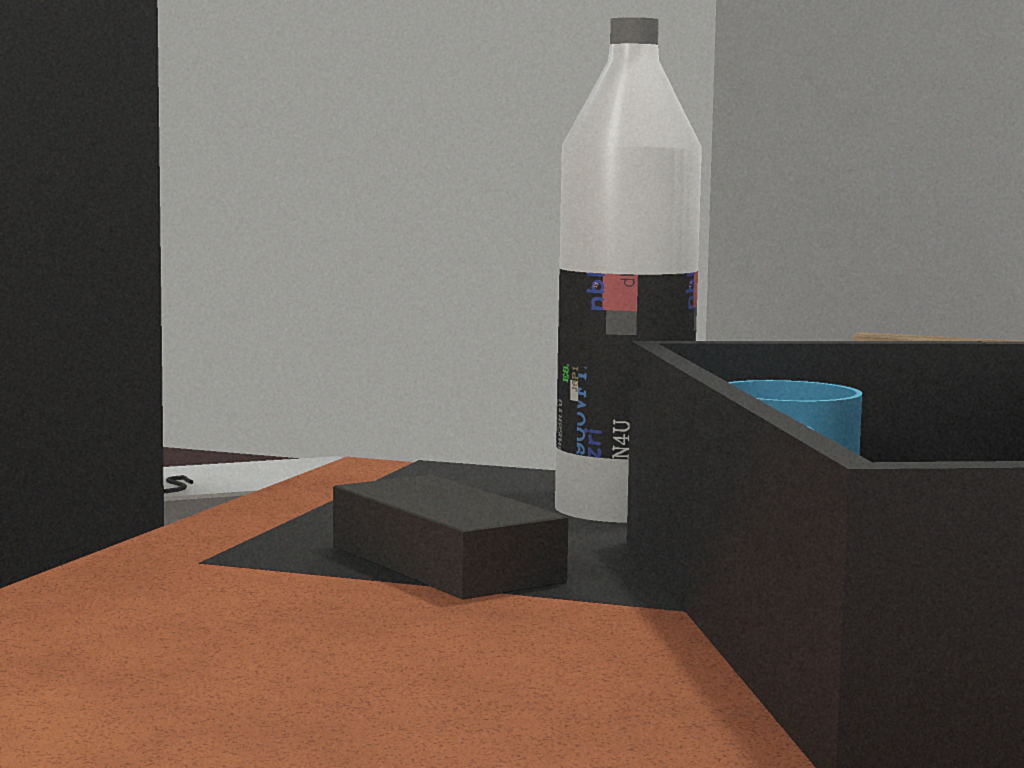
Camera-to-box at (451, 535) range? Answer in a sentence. The box at (451, 535) sits about 89.6cm away.
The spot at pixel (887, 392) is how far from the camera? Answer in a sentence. It's 102.3cm away.
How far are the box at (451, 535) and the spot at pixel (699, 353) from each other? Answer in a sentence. I'd say 20.2cm.
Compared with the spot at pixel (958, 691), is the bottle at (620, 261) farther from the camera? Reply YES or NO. YES
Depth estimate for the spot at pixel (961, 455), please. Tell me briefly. 103.4cm, roughly.
